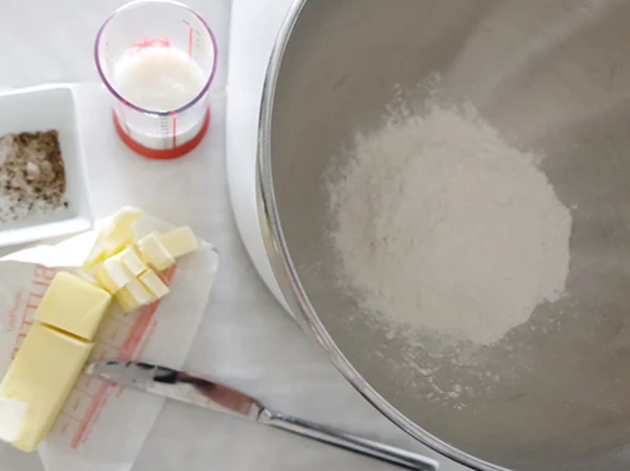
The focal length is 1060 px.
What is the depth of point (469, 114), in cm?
49.9
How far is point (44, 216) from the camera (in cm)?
53.1
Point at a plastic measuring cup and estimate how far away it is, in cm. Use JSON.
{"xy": [157, 74], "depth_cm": 53.2}
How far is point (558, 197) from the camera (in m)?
0.495
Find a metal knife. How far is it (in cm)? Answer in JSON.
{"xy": [247, 407], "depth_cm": 51.1}
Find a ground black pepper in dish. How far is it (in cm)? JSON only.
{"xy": [19, 176], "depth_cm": 53.2}
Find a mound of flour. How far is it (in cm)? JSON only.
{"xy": [447, 229], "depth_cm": 48.2}
